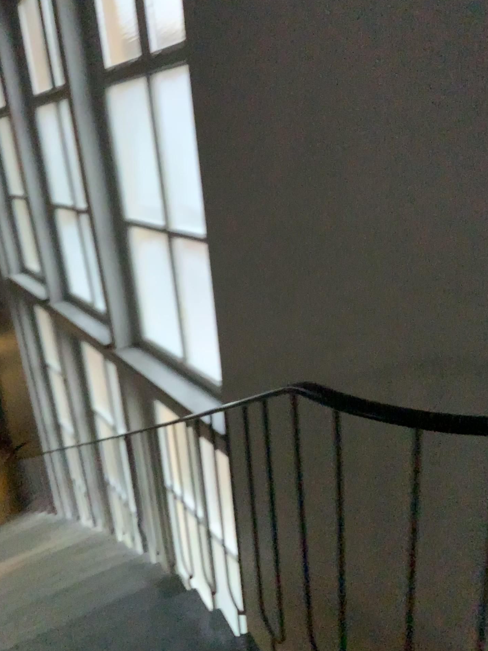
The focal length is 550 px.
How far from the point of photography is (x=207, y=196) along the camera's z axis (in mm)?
2219

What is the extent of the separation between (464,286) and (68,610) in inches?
104

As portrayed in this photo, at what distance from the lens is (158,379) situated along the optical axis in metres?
3.50

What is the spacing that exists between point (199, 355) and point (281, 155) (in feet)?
5.42

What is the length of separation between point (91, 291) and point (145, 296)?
50 cm

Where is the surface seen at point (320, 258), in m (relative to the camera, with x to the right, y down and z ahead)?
(0.24, -0.21, 1.74)

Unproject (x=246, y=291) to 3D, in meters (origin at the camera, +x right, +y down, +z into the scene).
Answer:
(0.01, -0.13, 2.17)

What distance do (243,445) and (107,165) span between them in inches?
83.5

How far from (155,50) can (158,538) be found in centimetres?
261

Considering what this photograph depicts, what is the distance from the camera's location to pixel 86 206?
375 cm

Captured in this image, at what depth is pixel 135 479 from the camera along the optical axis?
11.8 feet

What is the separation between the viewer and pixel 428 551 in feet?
5.49

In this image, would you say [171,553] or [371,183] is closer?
[371,183]

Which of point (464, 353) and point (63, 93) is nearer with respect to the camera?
point (464, 353)

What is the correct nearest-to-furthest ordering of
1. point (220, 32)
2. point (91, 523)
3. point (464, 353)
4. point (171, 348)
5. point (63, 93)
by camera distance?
point (464, 353)
point (220, 32)
point (171, 348)
point (63, 93)
point (91, 523)

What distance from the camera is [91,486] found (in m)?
4.87

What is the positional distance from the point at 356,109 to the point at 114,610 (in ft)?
7.95

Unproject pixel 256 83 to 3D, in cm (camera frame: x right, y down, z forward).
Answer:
(4, -79, 179)

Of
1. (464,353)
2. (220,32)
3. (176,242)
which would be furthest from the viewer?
(176,242)

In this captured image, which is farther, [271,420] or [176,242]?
[176,242]

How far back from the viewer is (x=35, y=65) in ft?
13.3

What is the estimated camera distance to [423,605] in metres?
1.73

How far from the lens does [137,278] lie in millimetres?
3805
